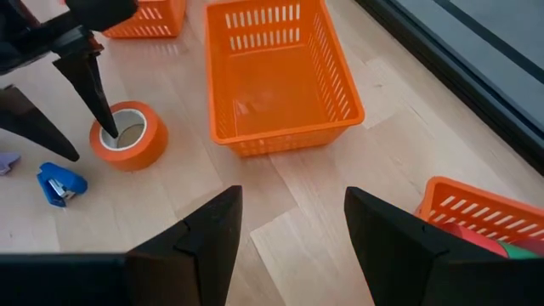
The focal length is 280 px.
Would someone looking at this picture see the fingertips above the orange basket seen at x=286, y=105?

No.

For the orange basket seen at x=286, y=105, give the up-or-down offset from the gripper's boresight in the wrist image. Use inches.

0.1 inches up in the tool frame.

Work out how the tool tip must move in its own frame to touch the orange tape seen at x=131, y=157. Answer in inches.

You'd move 5.1 inches to the left, 1.2 inches down and 4.7 inches forward.

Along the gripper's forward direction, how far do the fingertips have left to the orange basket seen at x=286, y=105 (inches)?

Something like 7.0 inches.

